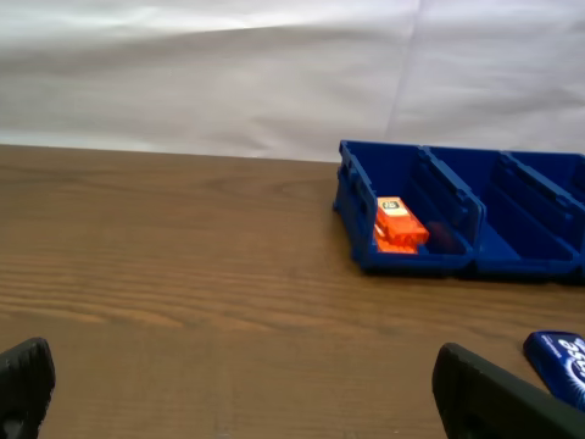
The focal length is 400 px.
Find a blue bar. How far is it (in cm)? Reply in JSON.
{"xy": [581, 374], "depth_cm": 27.0}
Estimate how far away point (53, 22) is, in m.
0.525
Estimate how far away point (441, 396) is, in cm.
8.9
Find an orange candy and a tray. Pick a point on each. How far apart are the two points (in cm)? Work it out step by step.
Orange candy: at (399, 226), depth ~ 38.6 cm
Tray: at (513, 264), depth ~ 36.8 cm
Offset in the image plane ~ 10.7 cm
Depth offset = 38.6 - 36.8 = 1.8 cm
Distance = sqrt(offset in the image plane**2 + depth offset**2) = sqrt(10.7**2 + 1.8**2) = 10.9 cm
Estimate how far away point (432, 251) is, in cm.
40.4
